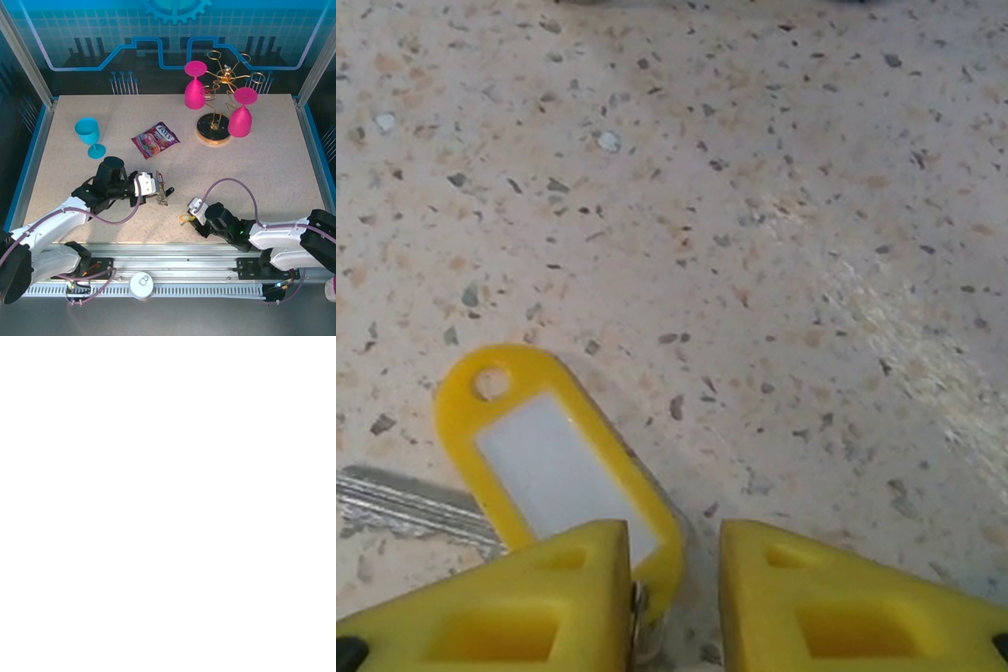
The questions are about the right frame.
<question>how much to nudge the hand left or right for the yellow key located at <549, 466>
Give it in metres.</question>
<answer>Left: 0.019 metres.</answer>
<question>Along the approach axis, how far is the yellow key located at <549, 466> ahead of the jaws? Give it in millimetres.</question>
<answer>~21 millimetres.</answer>
